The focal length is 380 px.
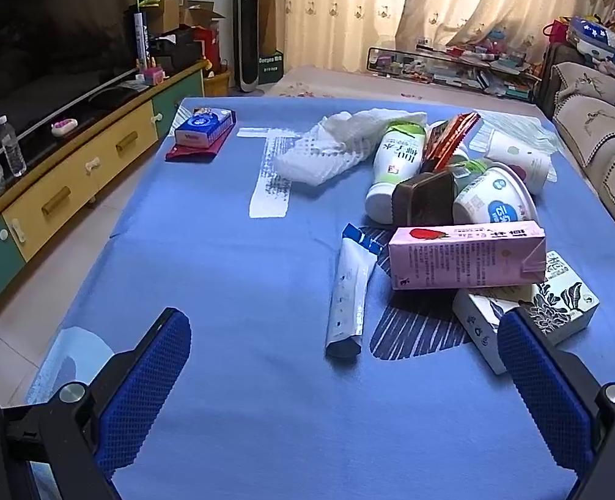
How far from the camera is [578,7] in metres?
1.881

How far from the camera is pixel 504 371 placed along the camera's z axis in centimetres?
24.7

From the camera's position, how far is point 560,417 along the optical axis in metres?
0.065

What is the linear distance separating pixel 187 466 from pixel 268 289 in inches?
6.33

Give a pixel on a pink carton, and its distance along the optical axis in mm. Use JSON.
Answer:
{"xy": [467, 264], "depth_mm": 266}

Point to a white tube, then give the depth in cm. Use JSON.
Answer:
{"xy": [351, 297], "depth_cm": 27.6}

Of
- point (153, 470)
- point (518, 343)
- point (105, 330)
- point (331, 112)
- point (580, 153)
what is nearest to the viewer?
point (518, 343)

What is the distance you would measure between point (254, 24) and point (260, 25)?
23.8 centimetres

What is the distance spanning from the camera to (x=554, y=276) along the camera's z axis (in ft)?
0.919

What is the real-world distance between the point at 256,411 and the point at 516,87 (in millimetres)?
2771

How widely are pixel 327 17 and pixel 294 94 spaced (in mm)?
1026

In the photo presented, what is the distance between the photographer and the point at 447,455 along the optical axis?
0.688 feet

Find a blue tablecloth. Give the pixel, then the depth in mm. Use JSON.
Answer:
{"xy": [232, 272], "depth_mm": 332}

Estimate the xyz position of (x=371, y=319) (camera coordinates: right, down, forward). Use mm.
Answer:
(50, 56, 296)

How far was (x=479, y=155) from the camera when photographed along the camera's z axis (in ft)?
1.601

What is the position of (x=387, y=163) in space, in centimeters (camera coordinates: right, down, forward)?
(8.4, -9.0, 38.2)

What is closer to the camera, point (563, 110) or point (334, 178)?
point (334, 178)

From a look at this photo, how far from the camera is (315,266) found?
337 millimetres

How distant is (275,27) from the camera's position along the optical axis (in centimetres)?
264.9

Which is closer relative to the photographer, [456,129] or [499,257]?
[499,257]
